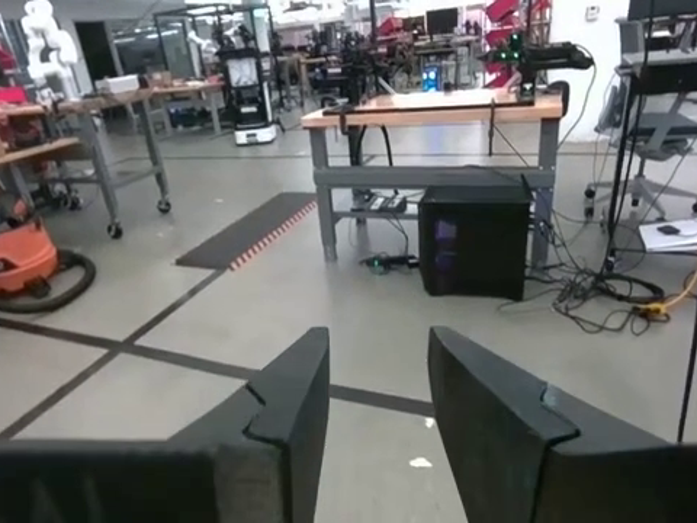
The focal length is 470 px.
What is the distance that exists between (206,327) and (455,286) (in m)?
1.198

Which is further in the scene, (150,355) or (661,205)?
(661,205)

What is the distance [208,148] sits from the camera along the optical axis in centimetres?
589.9

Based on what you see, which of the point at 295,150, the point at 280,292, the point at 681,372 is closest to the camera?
the point at 681,372

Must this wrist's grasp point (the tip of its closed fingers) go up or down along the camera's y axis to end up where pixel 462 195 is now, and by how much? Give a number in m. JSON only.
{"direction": "up", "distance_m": 0.311}

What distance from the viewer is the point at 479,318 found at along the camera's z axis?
81.68 inches

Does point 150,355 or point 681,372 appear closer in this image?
point 681,372

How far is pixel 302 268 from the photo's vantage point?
8.830 feet

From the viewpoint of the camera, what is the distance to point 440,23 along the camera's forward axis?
533.7 centimetres

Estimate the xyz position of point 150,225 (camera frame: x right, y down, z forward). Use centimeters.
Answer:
(-153.8, -27.6, 356.4)

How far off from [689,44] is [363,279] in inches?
68.62

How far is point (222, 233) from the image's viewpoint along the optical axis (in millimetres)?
3305

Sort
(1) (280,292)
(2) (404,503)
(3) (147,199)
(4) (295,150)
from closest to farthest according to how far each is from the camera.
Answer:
(2) (404,503)
(1) (280,292)
(3) (147,199)
(4) (295,150)

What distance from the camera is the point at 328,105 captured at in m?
2.589

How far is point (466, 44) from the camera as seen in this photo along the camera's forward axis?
5.334 metres

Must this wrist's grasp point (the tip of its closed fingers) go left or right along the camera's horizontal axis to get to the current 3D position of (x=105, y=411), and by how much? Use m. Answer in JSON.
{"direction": "left", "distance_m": 0.924}

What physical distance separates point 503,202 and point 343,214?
1.003 m

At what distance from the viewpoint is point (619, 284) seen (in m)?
2.182

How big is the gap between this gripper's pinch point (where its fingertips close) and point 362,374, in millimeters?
1747

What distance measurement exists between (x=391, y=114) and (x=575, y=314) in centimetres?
122.4

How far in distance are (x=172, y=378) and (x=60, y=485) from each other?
2012 millimetres

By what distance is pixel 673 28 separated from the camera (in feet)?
6.570

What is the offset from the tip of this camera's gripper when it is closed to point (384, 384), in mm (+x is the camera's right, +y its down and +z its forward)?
(124, 437, 1635)

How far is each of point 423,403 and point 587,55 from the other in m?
1.759

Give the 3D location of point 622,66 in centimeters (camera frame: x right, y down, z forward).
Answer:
(129.2, -92.4, 224.5)

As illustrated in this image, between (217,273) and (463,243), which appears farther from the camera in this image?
(217,273)

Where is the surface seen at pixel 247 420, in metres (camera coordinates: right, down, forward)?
(-0.014, 0.021, 0.062)
